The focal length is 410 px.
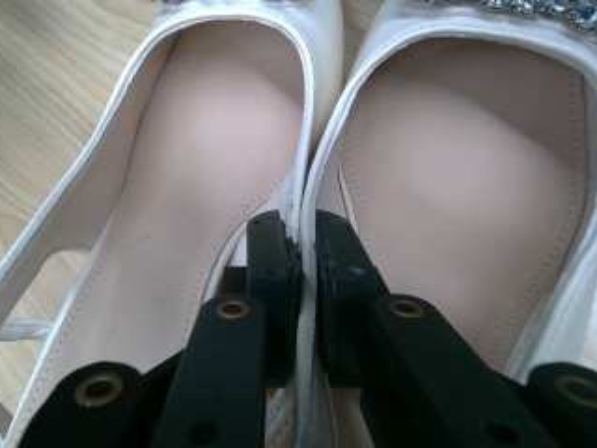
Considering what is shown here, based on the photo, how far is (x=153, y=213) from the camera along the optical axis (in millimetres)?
163

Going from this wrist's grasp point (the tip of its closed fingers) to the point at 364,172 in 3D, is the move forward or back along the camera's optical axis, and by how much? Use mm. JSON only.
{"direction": "forward", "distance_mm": 27}

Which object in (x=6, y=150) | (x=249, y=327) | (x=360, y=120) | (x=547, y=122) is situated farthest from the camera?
(x=6, y=150)

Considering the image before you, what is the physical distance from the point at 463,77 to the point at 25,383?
208 millimetres

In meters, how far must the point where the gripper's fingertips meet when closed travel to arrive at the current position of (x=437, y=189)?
0.05

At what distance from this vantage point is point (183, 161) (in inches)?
6.40

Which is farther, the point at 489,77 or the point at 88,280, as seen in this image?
the point at 88,280

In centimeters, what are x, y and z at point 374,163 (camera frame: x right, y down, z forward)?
(2.5, -2.0, 13.9)

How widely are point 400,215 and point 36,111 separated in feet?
0.56

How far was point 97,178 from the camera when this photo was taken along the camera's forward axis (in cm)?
14.1

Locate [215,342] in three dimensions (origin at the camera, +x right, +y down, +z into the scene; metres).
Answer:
(-0.013, 0.019, 0.064)

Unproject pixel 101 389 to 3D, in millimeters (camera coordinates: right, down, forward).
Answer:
(-29, 25, 58)

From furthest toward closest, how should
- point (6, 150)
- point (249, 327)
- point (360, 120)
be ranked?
point (6, 150), point (360, 120), point (249, 327)

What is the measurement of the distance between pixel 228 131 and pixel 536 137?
104 mm

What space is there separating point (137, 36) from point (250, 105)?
66 millimetres

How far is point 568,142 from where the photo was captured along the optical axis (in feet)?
0.39

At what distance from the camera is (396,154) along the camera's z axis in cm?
13.6

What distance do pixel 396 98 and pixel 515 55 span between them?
0.04 metres

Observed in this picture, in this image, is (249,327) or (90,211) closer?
(249,327)

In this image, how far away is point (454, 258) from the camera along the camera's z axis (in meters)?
0.12

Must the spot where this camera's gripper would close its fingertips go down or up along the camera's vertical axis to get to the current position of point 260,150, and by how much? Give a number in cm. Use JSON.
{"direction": "up", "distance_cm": 3.7}

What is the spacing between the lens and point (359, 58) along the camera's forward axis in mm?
133

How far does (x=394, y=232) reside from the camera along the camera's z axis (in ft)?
0.43

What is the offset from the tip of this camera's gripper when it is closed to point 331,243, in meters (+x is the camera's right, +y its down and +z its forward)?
(0.009, -0.004, -0.020)

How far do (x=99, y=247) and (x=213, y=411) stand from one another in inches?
5.09

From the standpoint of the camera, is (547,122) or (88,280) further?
(88,280)

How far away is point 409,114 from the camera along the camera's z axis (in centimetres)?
13.6
